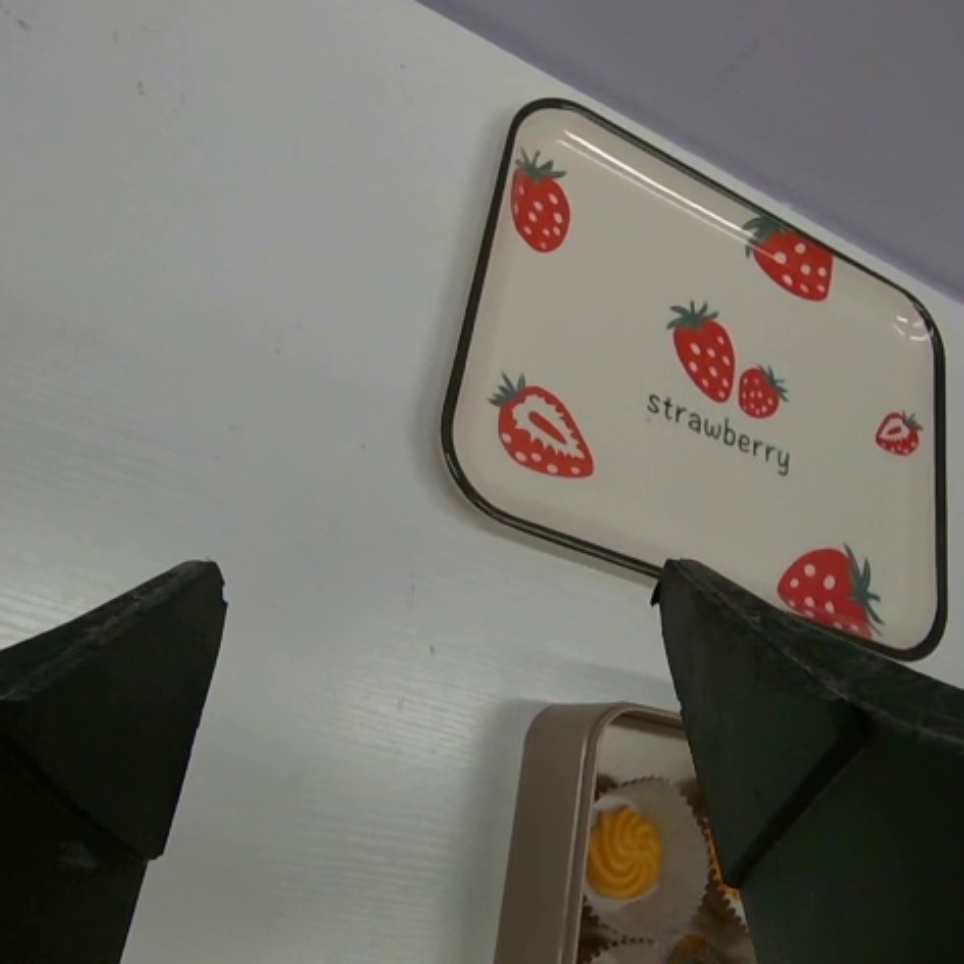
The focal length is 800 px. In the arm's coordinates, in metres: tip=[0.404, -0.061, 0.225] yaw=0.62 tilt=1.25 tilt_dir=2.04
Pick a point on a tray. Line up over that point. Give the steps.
Tray: at (685, 382)
Going straight down, the gripper lands at: (247, 677)
Offset right in the image ~ 0.234 m
Offset up in the image ~ 0.177 m
Image right, in the arm's axes = (cos(yaw), sin(yaw)) = (cos(0.62), sin(0.62)) = (0.814, 0.581)
Image up, in the arm's axes = (-sin(yaw), cos(yaw)) = (-0.581, 0.814)
Move = offset right * image right + offset up * image up = 0.234 * (0.814, 0.581) + 0.177 * (-0.581, 0.814) = (0.088, 0.280) m
Target = tip + move = (0.404, -0.061) + (0.088, 0.280) = (0.492, 0.219) m
Distance to move = sqrt(0.088**2 + 0.280**2) = 0.294 m
Already lined up (within 0.02 m)? 0.294 >= 0.02, so no
